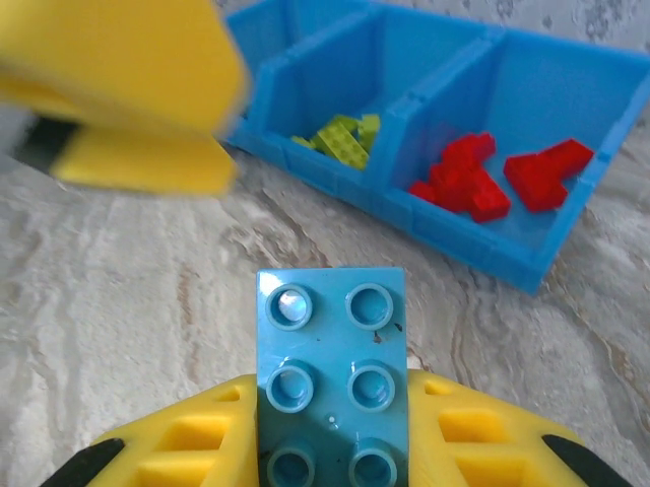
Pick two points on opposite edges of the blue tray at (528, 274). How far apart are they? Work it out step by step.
Physical size ~ 31.7 cm
Edges: (249, 107), (601, 176)
Apparent size = sqrt((601 - 249)**2 + (176 - 107)**2) = 359 px
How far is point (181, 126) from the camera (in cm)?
6.8
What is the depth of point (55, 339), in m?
0.34
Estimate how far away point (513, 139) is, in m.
0.46
